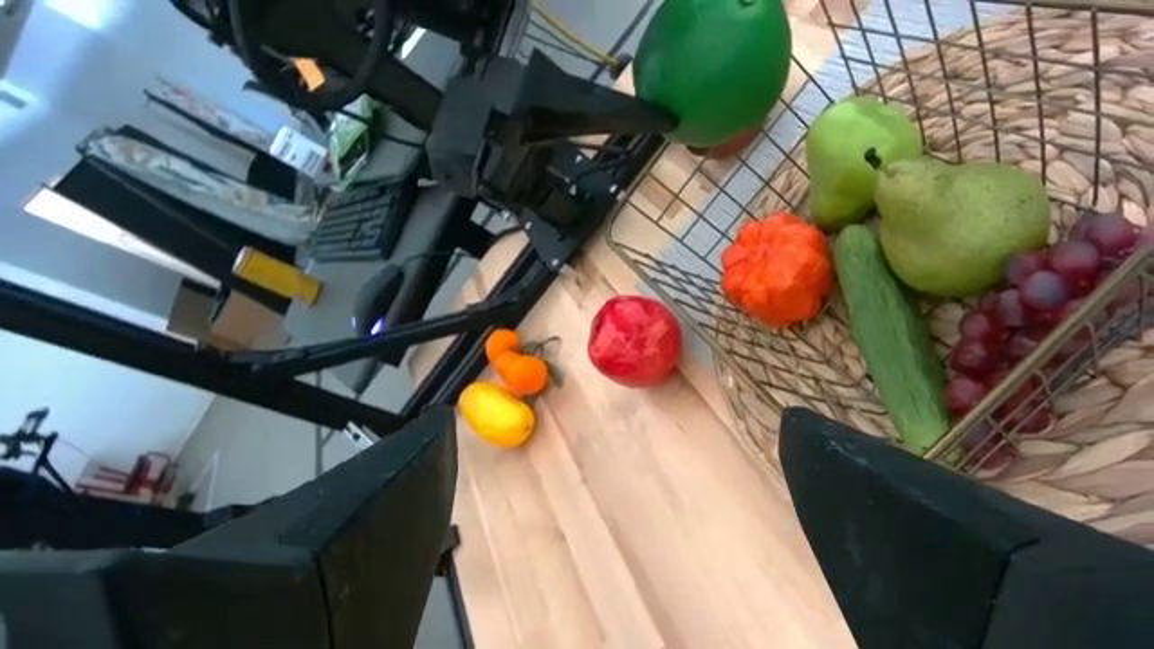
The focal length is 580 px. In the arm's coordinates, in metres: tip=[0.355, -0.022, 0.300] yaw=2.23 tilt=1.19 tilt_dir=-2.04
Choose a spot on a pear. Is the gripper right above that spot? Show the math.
Pear: pixel (956, 222)
Going straight down, the gripper lands at: (1047, 630)
Error right in the picture ≈ 0.051 m, after correcting for the viewing angle (in raw pixels, the point is left of the landing spot)
Error up in the picture ≈ 0.179 m
Picture right, in the arm's axes = (cos(yaw), sin(yaw)) = (cos(2.23), sin(2.23)) = (-0.612, 0.790)
Picture up, in the arm's axes = (-sin(yaw), cos(yaw)) = (-0.790, -0.612)
Move = error right × picture right + error up × picture up = 0.051 × (-0.612, 0.790) + 0.179 × (-0.790, -0.612) = (-0.173, -0.069) m
Target = tip + move = (0.355, -0.022) + (-0.173, -0.069) = (0.182, -0.091) m
Length of the move = √((-0.173)² + (-0.069)²) = 0.186 m
Lined up (within 0.02 m)? 0.186 ≥ 0.02, so no
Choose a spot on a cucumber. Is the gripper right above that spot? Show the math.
Cucumber: pixel (888, 334)
Going straight down, the gripper lands at: (1047, 630)
Error right in the picture ≈ -0.006 m
Error up in the picture ≈ 0.152 m
Picture right, in the arm's axes = (cos(yaw), sin(yaw)) = (cos(2.23), sin(2.23)) = (-0.612, 0.790)
Picture up, in the arm's axes = (-sin(yaw), cos(yaw)) = (-0.790, -0.612)
Move = error right × picture right + error up × picture up = -0.006 × (-0.612, 0.790) + 0.152 × (-0.790, -0.612) = (-0.116, -0.098) m
Target = tip + move = (0.355, -0.022) + (-0.116, -0.098) = (0.239, -0.120) m
Length of the move = √((-0.116)² + (-0.098)²) = 0.152 m
Lined up (within 0.02 m)? 0.152 ≥ 0.02, so no
